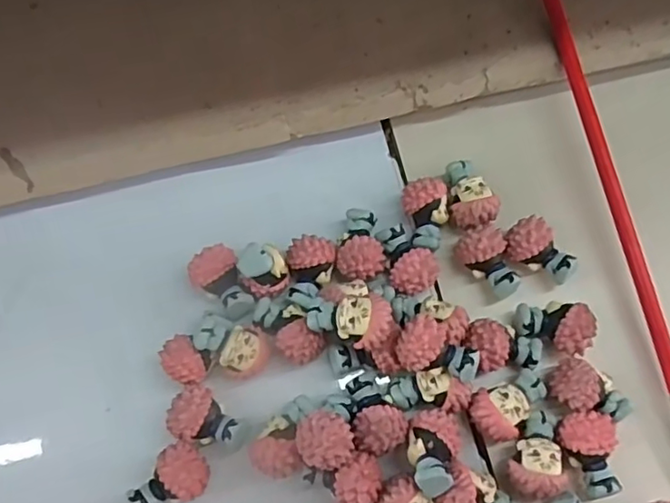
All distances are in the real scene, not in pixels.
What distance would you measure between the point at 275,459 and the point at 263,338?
0.044 m

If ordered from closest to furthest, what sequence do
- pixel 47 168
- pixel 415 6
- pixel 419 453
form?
1. pixel 419 453
2. pixel 47 168
3. pixel 415 6

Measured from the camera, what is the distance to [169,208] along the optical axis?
0.246m

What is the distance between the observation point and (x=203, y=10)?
0.267 m

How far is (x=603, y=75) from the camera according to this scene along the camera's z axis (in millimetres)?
263

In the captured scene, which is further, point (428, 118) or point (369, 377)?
point (428, 118)

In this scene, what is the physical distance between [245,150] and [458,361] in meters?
0.123

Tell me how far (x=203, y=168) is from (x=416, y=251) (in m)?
0.096

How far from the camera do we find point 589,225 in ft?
0.839

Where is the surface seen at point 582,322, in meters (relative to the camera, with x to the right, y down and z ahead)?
(0.092, 0.027, 0.220)

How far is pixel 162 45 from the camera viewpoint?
0.847 ft

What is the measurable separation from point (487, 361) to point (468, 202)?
0.063 metres

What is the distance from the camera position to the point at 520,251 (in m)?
0.233

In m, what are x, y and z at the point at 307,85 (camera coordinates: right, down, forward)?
(-0.012, -0.072, 0.255)

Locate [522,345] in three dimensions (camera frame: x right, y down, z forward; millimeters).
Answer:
(71, 36, 224)

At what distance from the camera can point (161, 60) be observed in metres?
0.256

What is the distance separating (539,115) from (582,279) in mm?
77

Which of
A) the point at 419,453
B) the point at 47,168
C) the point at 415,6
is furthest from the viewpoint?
the point at 415,6

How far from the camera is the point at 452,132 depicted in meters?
0.269

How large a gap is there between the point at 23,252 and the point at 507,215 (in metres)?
0.203

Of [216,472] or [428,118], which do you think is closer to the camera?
[216,472]

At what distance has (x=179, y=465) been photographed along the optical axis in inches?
8.08

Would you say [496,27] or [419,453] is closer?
[419,453]
